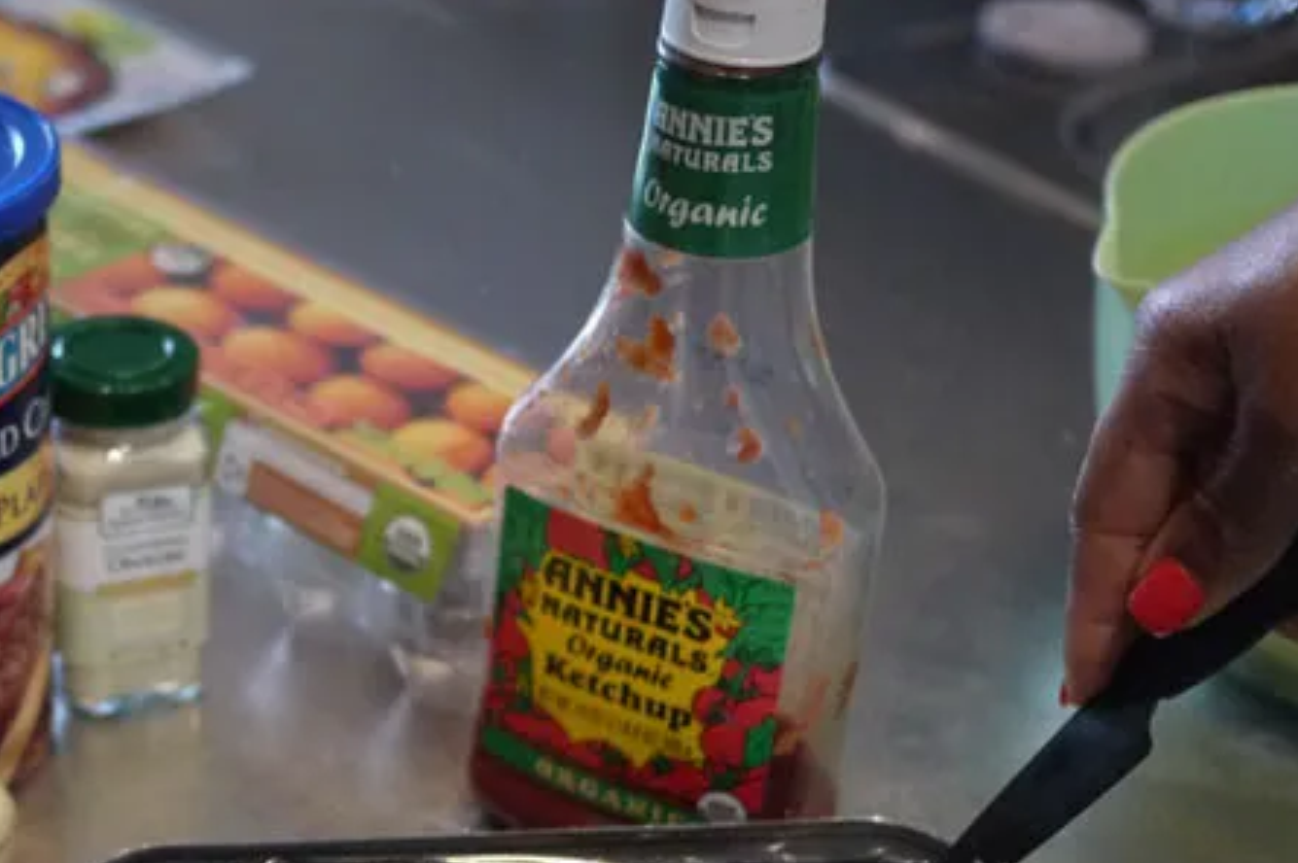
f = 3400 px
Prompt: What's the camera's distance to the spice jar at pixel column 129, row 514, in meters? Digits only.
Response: 0.961

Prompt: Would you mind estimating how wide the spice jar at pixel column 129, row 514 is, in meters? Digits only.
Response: 0.044

